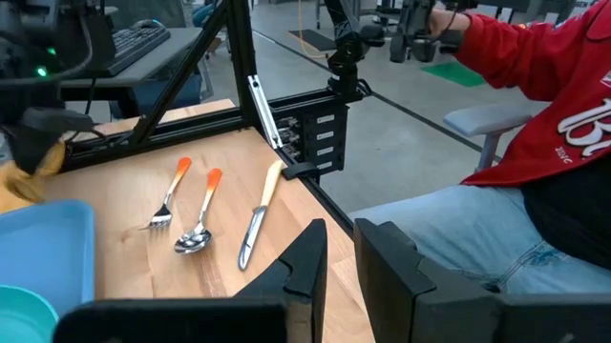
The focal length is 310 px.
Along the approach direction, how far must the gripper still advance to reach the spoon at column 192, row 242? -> 23 cm.
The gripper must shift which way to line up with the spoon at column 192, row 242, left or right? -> Left.
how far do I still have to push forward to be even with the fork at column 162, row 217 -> 28 cm.
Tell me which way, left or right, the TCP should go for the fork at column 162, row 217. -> Left.
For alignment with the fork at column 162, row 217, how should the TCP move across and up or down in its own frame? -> Left 21 cm, down 14 cm.
